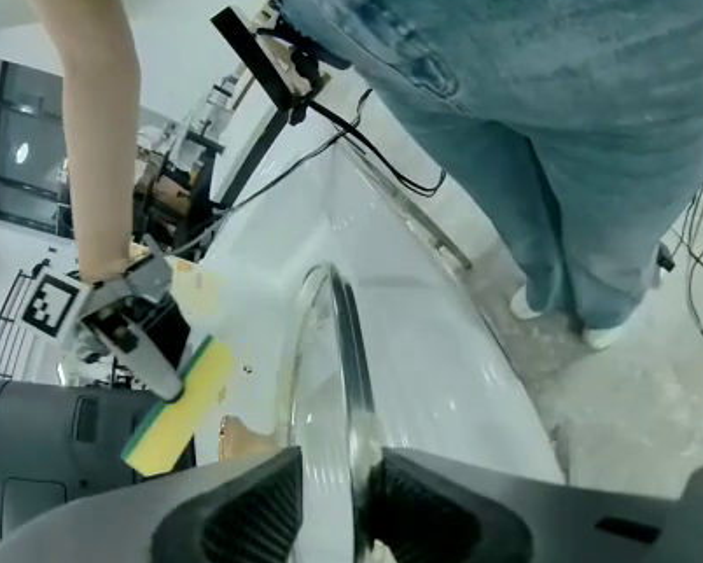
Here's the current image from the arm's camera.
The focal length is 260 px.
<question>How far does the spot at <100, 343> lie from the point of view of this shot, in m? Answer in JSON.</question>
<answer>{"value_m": 0.171}</answer>
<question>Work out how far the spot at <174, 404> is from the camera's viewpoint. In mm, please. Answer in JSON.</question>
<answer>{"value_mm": 185}</answer>
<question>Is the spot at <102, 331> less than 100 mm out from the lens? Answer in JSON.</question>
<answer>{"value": false}</answer>
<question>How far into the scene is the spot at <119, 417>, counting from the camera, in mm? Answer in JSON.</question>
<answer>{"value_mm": 397}</answer>
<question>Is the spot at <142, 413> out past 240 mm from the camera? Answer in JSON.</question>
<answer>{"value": true}</answer>
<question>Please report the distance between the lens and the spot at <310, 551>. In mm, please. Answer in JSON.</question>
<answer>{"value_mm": 188}</answer>
